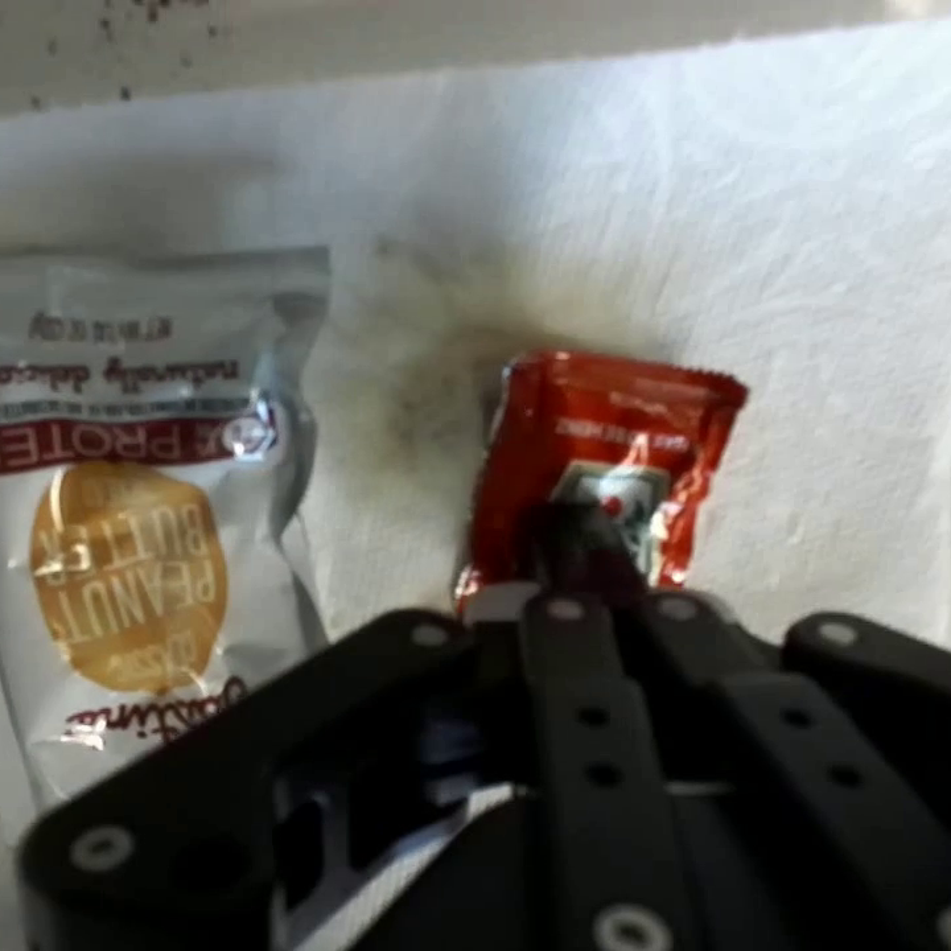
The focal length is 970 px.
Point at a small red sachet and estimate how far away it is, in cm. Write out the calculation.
Location: (616, 424)
Edges: (483, 467), (696, 514)
Size in pixels = sqrt((696 - 483)**2 + (514 - 467)**2) = 218 px
True size ~ 3.7 cm
Distance from the camera = focal length * true size / size in pixels = 970 * 3.7 / 218 = 16.5 cm
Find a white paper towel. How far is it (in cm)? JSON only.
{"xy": [709, 206], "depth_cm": 15.0}
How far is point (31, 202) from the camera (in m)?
0.146
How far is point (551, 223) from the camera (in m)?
0.152
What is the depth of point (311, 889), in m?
0.103
